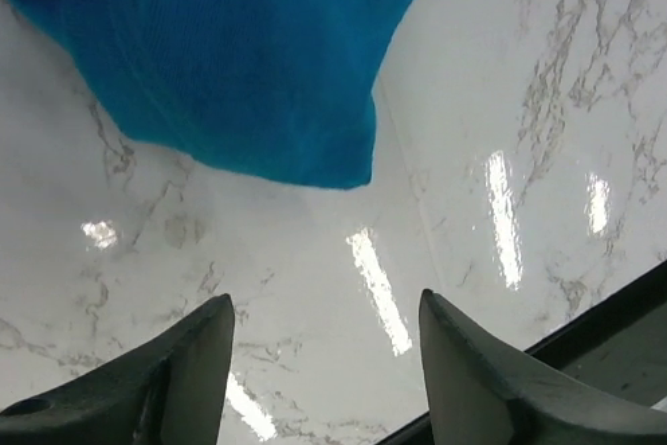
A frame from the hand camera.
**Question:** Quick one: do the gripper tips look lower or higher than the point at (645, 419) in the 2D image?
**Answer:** Higher.

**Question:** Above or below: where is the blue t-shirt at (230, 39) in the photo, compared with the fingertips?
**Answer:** Above.

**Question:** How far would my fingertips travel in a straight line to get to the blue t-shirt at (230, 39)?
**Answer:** Around 0.077 m.

